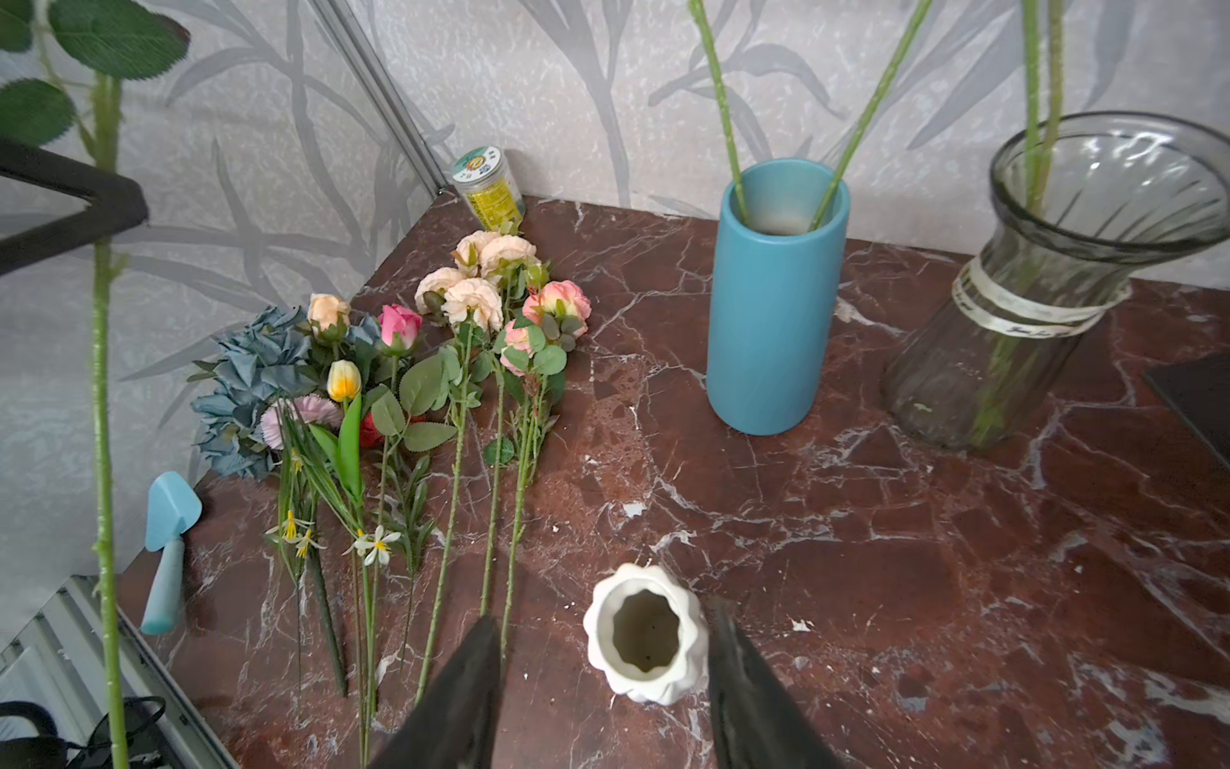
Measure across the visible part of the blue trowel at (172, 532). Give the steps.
True span ≈ 19.0 cm
Opposite edges: (166, 632), (177, 472)
Apparent span = √((177 - 166)² + (632 - 472)²) = 160 px
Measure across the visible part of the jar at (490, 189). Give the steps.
True span ≈ 7.5 cm
Opposite edges: (466, 200), (514, 180)
Apparent span = √((514 - 466)² + (200 - 180)²) = 52 px
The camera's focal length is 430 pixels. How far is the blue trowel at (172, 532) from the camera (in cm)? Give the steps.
Depth = focal length · true span / apparent span = 430 · 19.0 / 160 = 51.1 cm
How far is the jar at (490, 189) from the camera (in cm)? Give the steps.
Depth = focal length · true span / apparent span = 430 · 7.5 / 52 = 62.0 cm
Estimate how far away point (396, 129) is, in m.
0.716
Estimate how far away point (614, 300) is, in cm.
54.6
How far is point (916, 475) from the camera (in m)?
0.366
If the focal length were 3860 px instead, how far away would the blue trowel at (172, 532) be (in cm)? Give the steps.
Depth = focal length · true span / apparent span = 3860 · 19.0 / 160 = 458.4 cm
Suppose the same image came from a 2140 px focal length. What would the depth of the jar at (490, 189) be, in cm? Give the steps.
Depth = focal length · true span / apparent span = 2140 · 7.5 / 52 = 308.7 cm
